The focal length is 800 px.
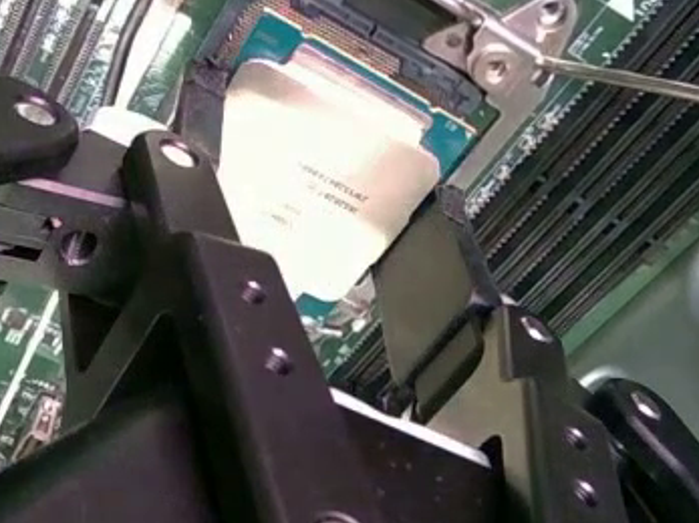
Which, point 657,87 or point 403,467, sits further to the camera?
point 657,87

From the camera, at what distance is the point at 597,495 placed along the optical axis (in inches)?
3.63

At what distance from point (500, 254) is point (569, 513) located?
0.330 ft

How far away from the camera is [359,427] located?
0.294 ft

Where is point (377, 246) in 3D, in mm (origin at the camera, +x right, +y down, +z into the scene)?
(5, -3, 160)

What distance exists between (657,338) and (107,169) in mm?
131

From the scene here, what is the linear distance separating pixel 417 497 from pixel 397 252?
0.254 feet

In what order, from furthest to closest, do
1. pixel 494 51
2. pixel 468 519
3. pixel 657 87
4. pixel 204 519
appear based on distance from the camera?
pixel 494 51 → pixel 657 87 → pixel 468 519 → pixel 204 519

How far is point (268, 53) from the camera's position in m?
0.146

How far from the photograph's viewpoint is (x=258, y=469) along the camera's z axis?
6.6 centimetres

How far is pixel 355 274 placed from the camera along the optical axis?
0.161 metres

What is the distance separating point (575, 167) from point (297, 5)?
0.068m

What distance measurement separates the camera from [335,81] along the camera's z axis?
0.148 metres

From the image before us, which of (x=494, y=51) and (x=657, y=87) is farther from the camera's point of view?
(x=494, y=51)

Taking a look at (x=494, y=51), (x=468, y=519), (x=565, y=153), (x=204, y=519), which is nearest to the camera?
(x=204, y=519)

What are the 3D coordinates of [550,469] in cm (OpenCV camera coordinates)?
(2.2, 2.3, 9.1)

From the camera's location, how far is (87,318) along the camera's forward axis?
0.360 feet

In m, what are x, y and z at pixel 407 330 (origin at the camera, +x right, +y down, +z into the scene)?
(0.010, 0.012, 0.141)

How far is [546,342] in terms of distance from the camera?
123 millimetres

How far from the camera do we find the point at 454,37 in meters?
0.150

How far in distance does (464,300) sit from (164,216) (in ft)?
0.174

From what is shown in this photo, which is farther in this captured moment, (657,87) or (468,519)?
(657,87)

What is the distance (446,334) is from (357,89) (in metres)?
0.050
